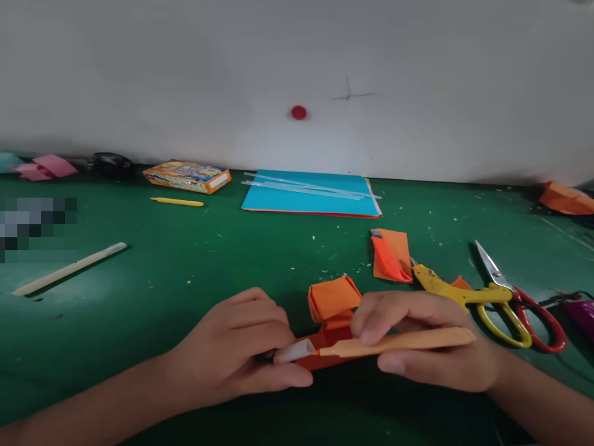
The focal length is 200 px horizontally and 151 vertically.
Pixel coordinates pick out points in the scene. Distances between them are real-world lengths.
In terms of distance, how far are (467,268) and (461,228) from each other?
143mm

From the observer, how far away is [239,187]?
50.4 centimetres

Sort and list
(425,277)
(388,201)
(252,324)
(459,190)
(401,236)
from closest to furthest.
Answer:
(252,324)
(425,277)
(401,236)
(388,201)
(459,190)

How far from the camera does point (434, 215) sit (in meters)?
0.439

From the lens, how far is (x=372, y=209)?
0.442m

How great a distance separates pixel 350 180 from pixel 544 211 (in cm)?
54.4

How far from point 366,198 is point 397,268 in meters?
0.250

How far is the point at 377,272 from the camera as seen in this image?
0.314 m

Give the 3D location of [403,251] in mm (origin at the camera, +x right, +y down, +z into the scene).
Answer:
(204, 73, 351)

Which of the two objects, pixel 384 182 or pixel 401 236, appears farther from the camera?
pixel 384 182

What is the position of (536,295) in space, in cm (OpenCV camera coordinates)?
(40.1, 16.1, 27.9)

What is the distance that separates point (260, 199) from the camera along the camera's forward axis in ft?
1.521

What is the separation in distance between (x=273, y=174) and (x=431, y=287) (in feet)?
1.616

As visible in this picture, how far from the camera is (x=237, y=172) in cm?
55.5

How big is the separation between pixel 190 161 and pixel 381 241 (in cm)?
52.2

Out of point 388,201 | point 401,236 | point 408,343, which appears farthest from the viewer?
point 388,201

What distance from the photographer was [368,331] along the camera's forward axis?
0.425ft

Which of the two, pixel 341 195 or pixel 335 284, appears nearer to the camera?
pixel 335 284

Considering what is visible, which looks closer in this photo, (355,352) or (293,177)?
(355,352)

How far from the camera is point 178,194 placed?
483 mm

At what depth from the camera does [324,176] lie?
1.826ft

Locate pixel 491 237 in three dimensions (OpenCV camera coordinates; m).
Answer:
(0.427, 0.042, 0.382)

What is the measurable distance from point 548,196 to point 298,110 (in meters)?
0.719
